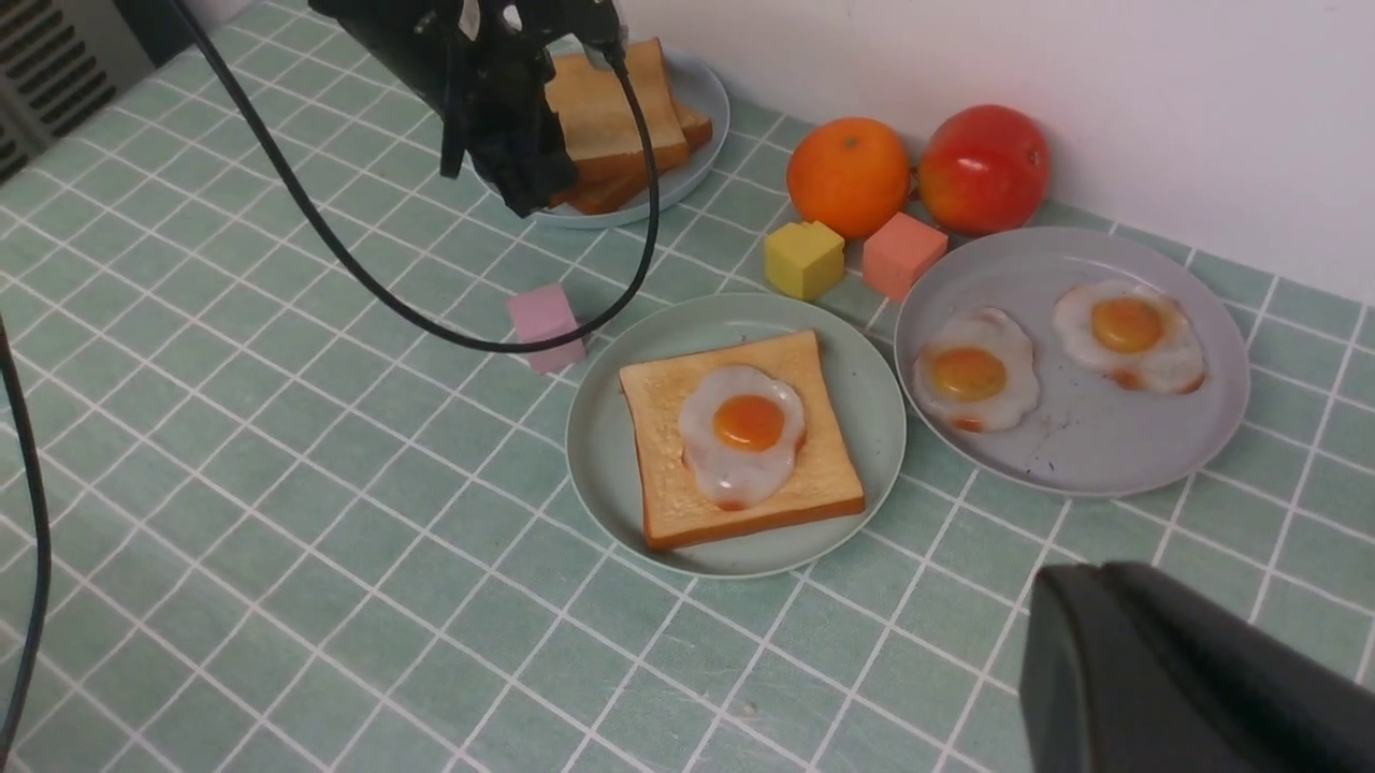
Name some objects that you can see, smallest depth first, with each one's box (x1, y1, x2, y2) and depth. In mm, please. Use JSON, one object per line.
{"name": "bread slice", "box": [619, 330, 866, 551], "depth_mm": 503}
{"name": "fried egg", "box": [678, 365, 806, 510], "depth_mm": 515}
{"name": "gray plate", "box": [894, 228, 1249, 497], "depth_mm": 527}
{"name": "fried egg", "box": [911, 307, 1040, 433], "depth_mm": 548}
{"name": "fried egg", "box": [1053, 279, 1206, 394], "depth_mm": 552}
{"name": "gray plate", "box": [565, 293, 907, 579], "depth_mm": 555}
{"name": "pink cube", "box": [863, 213, 949, 302], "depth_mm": 574}
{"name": "yellow cube", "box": [764, 222, 845, 302], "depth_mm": 580}
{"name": "pink cube", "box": [507, 283, 585, 374], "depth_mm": 582}
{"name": "orange fruit", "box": [785, 117, 912, 239], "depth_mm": 588}
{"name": "light blue plate", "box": [533, 46, 730, 230], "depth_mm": 726}

